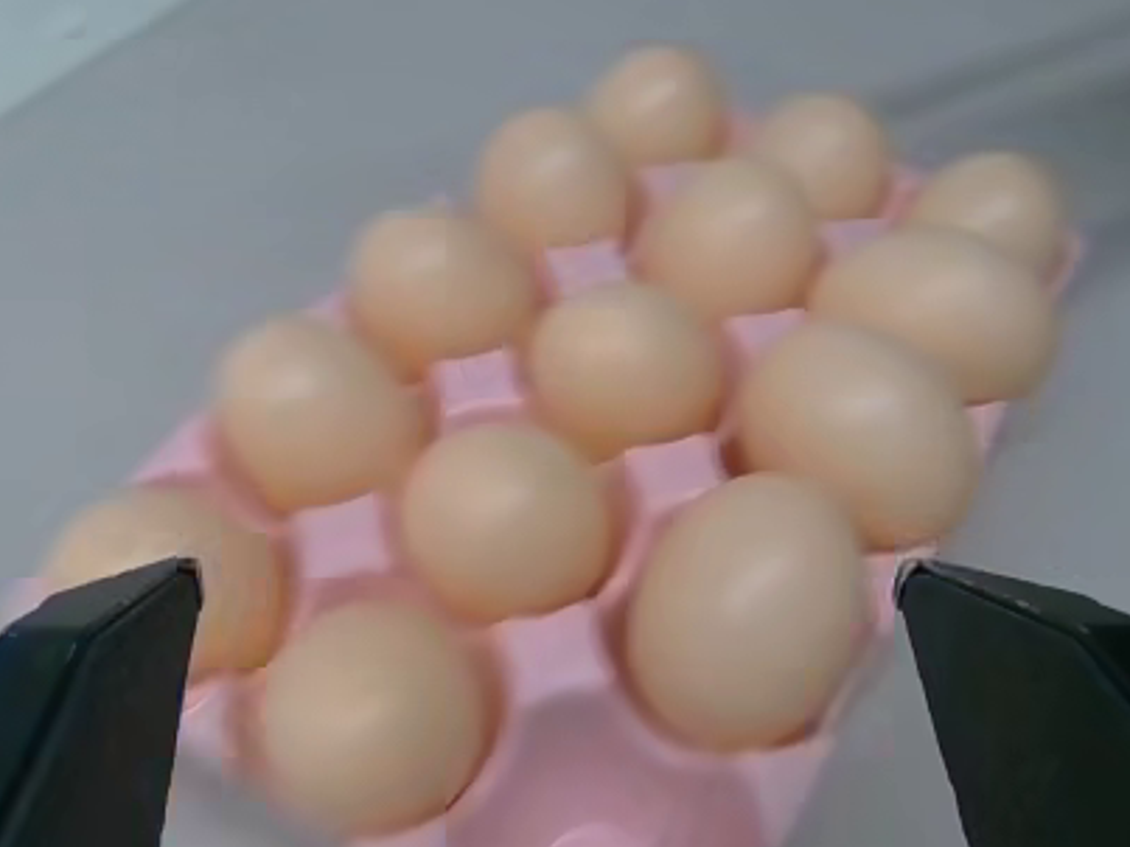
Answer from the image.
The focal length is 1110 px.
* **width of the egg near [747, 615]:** 0.037m
